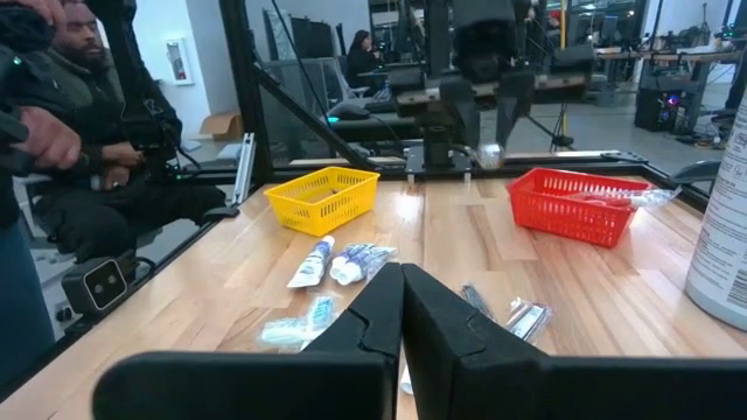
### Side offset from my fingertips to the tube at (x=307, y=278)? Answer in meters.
0.082 m left

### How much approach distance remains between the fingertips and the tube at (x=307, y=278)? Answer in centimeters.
~26.9 cm

